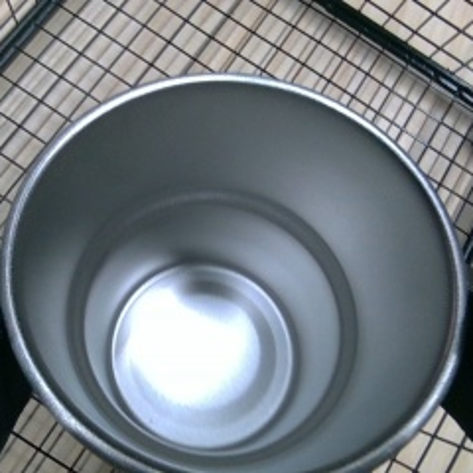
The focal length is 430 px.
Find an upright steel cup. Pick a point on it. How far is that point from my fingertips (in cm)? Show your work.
Where the fingertips would meet: at (222, 261), depth ~ 11.2 cm
Upright steel cup: at (229, 296), depth ~ 11.5 cm
Ahead = object depth - fingertip depth = 11.5 - 11.2 = 0.3 cm
Right of the fingertips ~ 0.2 cm
Down from the fingertips ~ 1.0 cm
Straight-line distance = sqrt(ahead**2 + right**2 + down**2) = sqrt(0.3**2 + 0.2**2 + 1.0**2) = 1.1 cm
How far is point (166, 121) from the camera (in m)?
0.081
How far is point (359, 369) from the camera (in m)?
0.081
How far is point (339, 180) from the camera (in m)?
0.085
